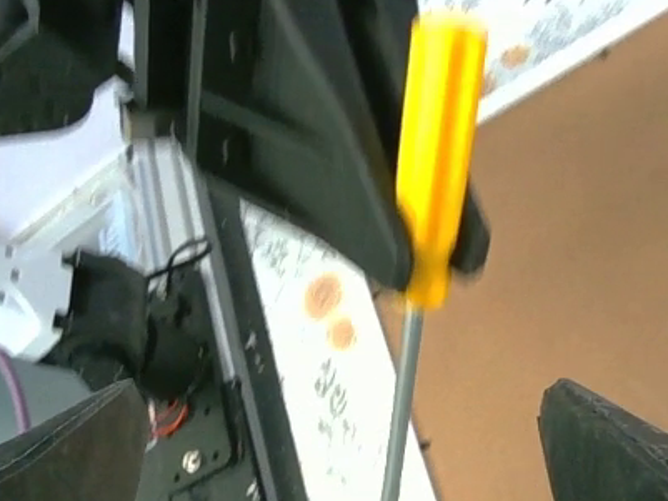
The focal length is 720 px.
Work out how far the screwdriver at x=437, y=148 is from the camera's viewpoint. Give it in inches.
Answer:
Its depth is about 6.2 in.
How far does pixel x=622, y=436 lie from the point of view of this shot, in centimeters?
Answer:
10.4 cm from the camera.
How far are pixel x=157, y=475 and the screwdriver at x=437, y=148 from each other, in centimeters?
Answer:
Roughly 49.0 cm.
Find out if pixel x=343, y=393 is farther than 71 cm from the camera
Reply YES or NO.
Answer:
NO
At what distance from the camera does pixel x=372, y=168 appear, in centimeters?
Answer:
I'd say 17.2 cm.
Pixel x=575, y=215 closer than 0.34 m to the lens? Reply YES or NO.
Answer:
NO
